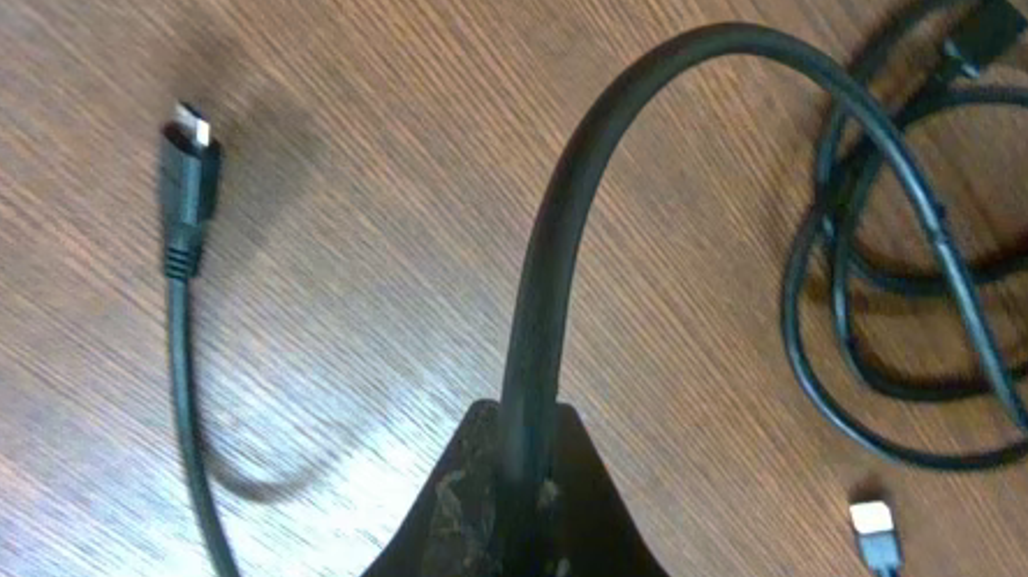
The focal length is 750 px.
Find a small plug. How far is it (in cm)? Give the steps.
Pixel: (188, 144)
Endpoints: (182, 279), (193, 111)
Size in the image = √((193 − 182)² + (279 − 111)²) = 168 px
Physical size ≈ 4.3 cm
Depth = focal length × physical size / size in the image = 750 × 4.3 / 168 = 19.2 cm
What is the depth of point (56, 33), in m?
0.168
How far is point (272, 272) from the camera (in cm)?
19.7
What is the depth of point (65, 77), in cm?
17.1
